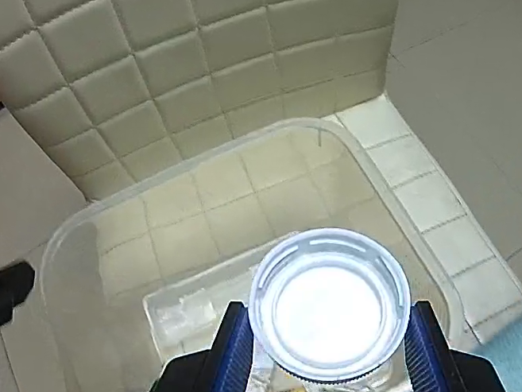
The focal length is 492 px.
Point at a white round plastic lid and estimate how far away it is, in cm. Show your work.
Position in the image: (324, 312)
Opposite edges: (310, 381), (348, 230)
Size in pixels = sqrt((348 - 310)^2 + (381 - 230)^2) = 156 px
True size ≈ 4.3 cm
Depth = focal length * true size / size in pixels = 492 * 4.3 / 156 = 13.6 cm
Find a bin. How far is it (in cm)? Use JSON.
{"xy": [75, 248], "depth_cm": 34.8}
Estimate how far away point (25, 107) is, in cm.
36.6
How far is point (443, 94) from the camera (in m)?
1.180
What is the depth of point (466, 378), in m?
0.087
